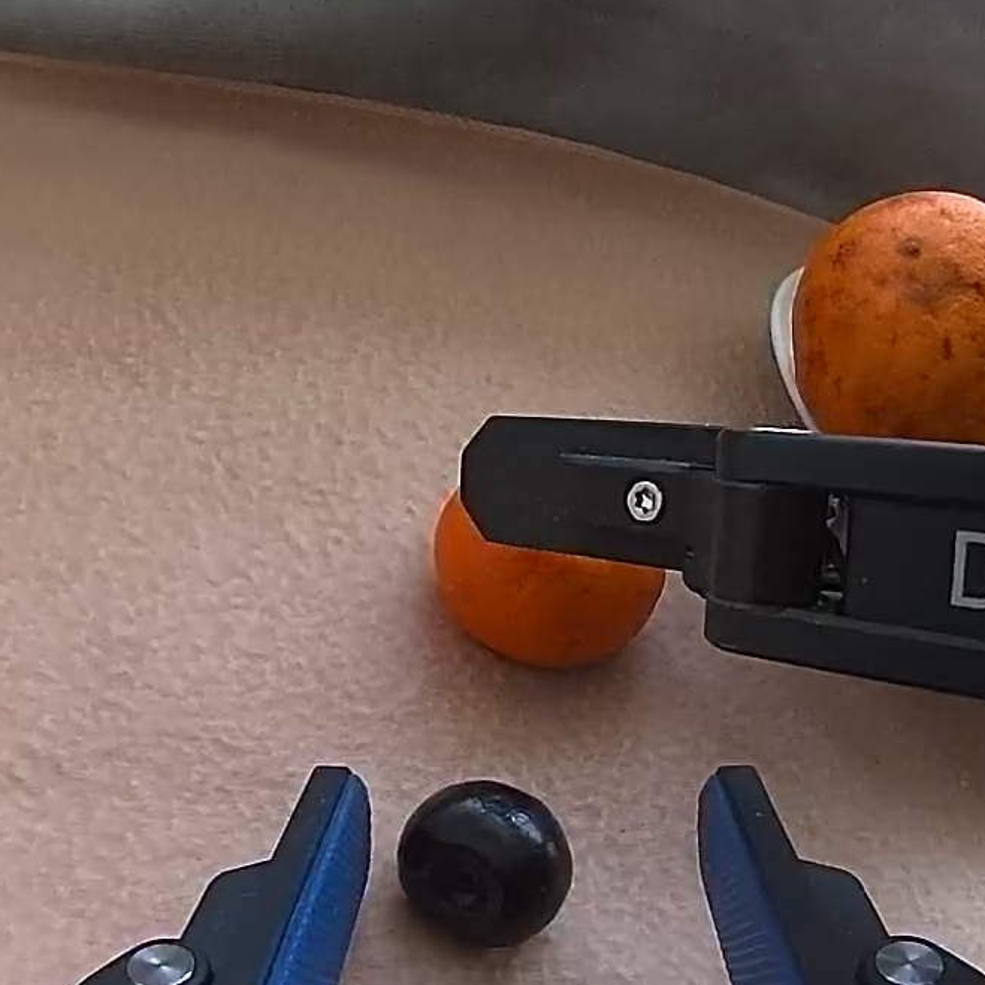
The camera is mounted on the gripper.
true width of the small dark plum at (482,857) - 2.4 cm
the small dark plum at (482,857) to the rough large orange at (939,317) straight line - 13.2 cm
